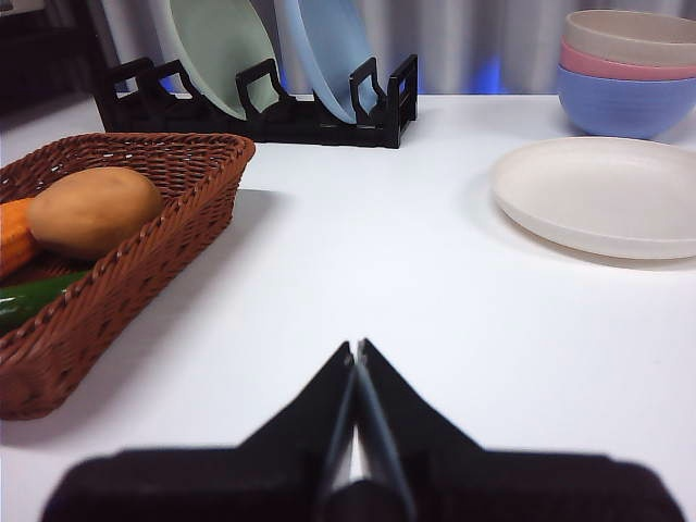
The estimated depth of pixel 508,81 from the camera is 71.2 centimeters.
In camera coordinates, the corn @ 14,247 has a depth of 32.3 centimeters.
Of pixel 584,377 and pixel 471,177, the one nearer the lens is pixel 584,377.
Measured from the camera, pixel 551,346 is 28.1 centimeters away.
